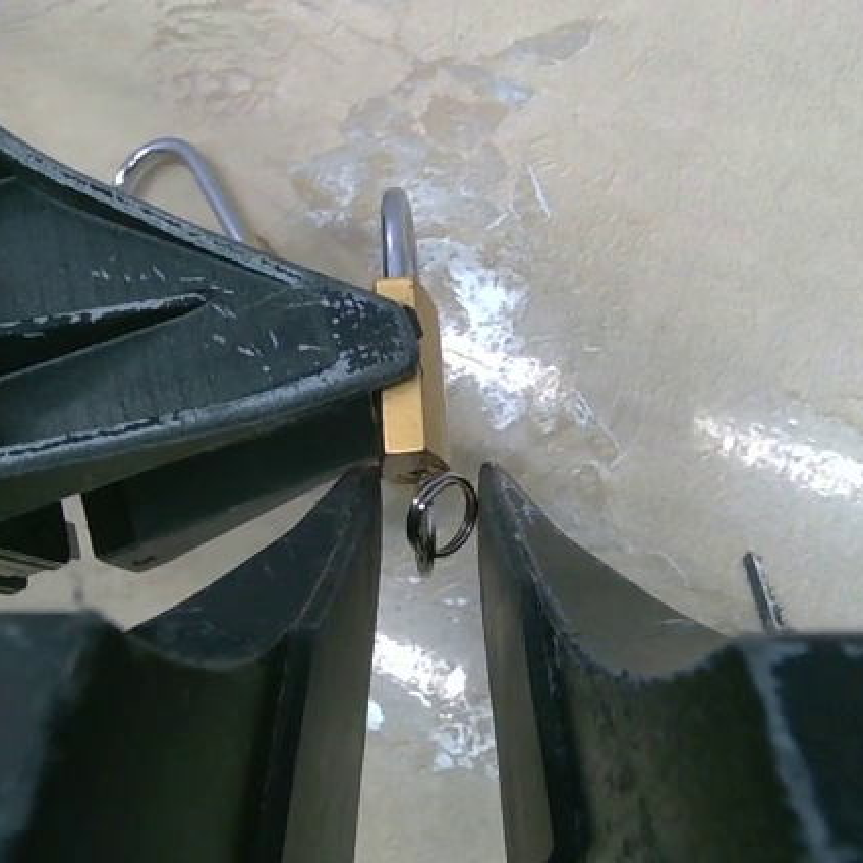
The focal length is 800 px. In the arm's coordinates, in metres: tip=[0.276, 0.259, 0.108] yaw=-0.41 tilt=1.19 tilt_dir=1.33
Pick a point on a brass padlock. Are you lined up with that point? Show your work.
Brass padlock: at (414, 434)
Spot straight below the gripper: (425, 483)
Offset right in the image ≈ 0.007 m
Offset up in the image ≈ 0.004 m
Image right, in the arm's axes = (cos(yaw), sin(yaw)) = (cos(-0.41), sin(-0.41)) = (0.917, -0.399)
Image up, in the arm's axes = (-sin(yaw), cos(yaw)) = (0.399, 0.917)
Move = offset right × image right + offset up × image up = 0.007 × (0.917, -0.399) + 0.004 × (0.399, 0.917) = (0.008, 0.001) m
Goal = tip + move = (0.276, 0.259) + (0.008, 0.001) = (0.284, 0.260) m
Distance to move = √(0.008² + 0.001²) = 0.008 m
Lined up (within 0.02 m)? 0.008 < 0.02, so yes
